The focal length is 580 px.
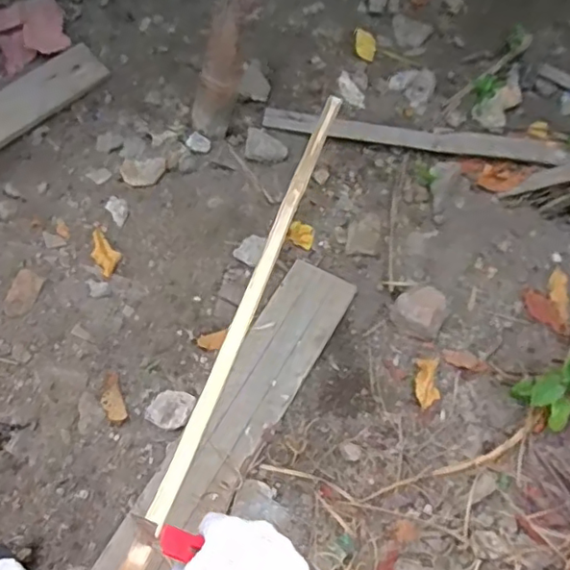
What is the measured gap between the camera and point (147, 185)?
97.4 cm

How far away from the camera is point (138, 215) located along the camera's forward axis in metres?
0.952

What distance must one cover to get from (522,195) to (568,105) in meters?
0.199

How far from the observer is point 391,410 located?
867 millimetres

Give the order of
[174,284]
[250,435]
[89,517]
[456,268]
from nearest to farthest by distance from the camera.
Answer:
[89,517], [250,435], [174,284], [456,268]

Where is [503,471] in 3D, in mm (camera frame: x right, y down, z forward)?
(288, 260, 839)

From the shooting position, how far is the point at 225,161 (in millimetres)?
1036

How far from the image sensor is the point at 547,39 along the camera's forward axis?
46.47 inches

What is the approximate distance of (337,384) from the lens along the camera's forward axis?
0.879 meters

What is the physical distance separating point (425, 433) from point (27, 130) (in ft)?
2.640

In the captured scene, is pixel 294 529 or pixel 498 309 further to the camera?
pixel 498 309

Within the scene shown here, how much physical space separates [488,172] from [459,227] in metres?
0.109

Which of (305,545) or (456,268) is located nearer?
(305,545)

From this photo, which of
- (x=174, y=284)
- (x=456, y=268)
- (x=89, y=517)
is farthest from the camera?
(x=456, y=268)

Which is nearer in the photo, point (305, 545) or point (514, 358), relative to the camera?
point (305, 545)

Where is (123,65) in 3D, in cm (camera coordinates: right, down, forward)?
(-29.9, -38.9, 106.7)

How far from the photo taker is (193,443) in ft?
1.513

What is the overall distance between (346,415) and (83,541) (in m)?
0.412

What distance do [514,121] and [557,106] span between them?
70 mm

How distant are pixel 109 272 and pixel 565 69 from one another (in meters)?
0.867

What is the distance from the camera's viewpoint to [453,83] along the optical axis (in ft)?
3.804

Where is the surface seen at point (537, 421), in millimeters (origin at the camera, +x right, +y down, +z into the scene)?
(337, 196, 867)

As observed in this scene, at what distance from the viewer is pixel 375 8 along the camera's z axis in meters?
1.221
